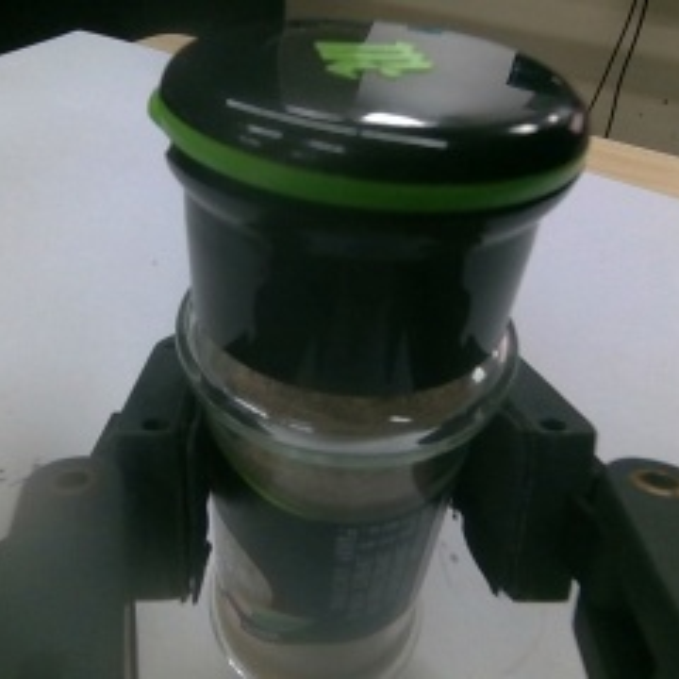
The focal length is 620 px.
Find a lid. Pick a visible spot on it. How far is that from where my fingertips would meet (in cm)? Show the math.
Where the fingertips would meet: at (319, 374), depth ≈ 11.2 cm
Lid: at (377, 117), depth ≈ 4.4 cm
Ahead = object depth - fingertip depth = 4.4 - 11.2 = -6.8 cm
Right of the fingertips ≈ -0.1 cm
Down from the fingertips ≈ -2.2 cm
Distance = √(ahead² + right² + down²) = √((-6.8)² + (-0.1)² + (-2.2)²) = 7.1 cm
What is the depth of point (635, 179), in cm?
36.2
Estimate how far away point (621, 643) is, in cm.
6.1
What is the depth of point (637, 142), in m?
1.28
